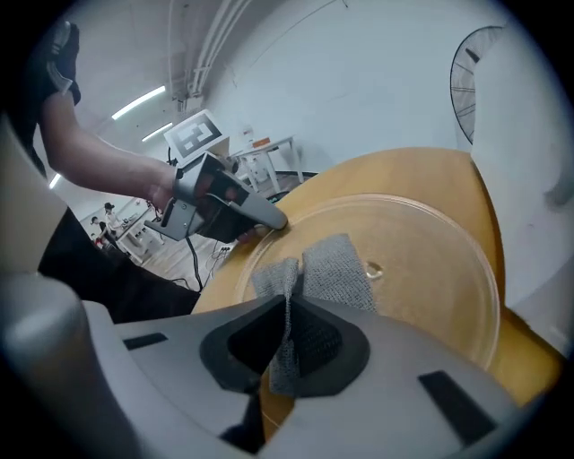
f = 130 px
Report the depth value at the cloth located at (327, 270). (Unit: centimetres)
Approx. 11.5cm.
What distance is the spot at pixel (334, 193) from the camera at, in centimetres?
Approx. 23.2cm.
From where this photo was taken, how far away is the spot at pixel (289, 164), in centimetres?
Approx. 239.1cm.
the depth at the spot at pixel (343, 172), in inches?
Approx. 11.2in.
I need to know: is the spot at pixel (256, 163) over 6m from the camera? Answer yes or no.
No.
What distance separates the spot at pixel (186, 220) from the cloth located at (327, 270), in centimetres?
Approx. 16.7cm.
